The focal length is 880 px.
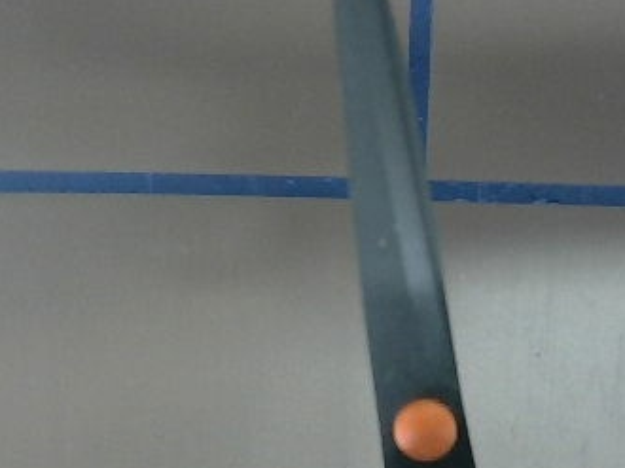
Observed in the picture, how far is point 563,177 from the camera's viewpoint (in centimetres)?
41.0

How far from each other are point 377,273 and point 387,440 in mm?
28

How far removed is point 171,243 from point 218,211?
0.089 feet

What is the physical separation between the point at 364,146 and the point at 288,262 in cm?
27.3

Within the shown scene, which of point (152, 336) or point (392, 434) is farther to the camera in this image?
point (152, 336)

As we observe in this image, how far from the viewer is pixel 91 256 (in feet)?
1.38

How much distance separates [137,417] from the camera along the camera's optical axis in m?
0.43

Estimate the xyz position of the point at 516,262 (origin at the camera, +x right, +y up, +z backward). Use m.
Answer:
(0.098, -0.014, -0.416)

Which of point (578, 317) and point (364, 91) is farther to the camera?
point (578, 317)

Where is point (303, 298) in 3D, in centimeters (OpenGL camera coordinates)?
(-0.4, -3.1, -42.0)

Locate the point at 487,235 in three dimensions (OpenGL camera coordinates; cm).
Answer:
(8.4, -0.1, -41.5)

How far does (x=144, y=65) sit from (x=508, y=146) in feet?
0.56

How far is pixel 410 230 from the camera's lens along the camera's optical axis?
144 millimetres

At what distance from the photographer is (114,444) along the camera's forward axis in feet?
1.42

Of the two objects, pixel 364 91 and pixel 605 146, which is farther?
pixel 605 146

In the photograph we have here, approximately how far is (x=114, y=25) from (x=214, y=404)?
0.597 ft

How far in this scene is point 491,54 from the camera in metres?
0.41

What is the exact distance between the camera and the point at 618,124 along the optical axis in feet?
1.34

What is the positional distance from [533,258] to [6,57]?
25.9 cm

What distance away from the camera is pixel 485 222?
1.359ft

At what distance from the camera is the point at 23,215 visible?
16.49 inches
